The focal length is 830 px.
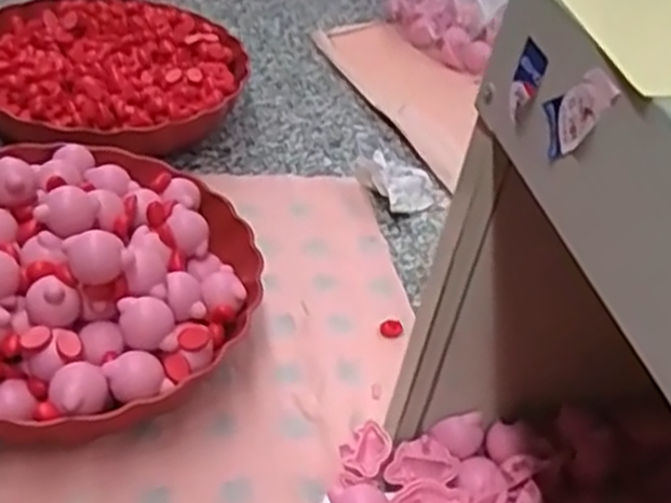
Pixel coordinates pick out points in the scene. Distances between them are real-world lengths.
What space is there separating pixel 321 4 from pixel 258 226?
429mm

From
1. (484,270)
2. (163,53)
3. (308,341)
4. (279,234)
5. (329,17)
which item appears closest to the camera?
(484,270)

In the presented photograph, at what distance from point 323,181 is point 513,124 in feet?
1.203

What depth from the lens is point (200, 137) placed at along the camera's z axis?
658 mm

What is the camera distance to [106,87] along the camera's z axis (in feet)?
2.018

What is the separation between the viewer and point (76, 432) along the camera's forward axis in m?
0.410

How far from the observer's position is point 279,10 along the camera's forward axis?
2.953ft

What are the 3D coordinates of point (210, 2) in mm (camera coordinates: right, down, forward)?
(-135, -268, 887)

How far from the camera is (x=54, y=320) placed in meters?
0.426

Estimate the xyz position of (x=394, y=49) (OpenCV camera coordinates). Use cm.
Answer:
(6.1, -21.1, 87.0)

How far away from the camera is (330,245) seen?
2.000ft

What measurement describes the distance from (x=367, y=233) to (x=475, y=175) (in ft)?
0.897

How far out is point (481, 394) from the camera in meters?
0.430

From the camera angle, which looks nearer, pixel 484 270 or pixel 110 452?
pixel 484 270

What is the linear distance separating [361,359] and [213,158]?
9.53 inches

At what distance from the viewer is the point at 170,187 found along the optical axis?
535 millimetres

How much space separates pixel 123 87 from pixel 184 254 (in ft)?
0.602

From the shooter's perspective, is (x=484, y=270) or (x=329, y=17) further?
(x=329, y=17)

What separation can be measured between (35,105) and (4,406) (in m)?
0.277

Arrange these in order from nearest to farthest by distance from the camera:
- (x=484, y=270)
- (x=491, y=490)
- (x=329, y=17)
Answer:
(x=484, y=270)
(x=491, y=490)
(x=329, y=17)

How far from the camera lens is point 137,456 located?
43.6cm

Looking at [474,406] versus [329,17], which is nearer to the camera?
[474,406]

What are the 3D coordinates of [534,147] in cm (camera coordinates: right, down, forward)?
(6.9, -3.6, 29.6)
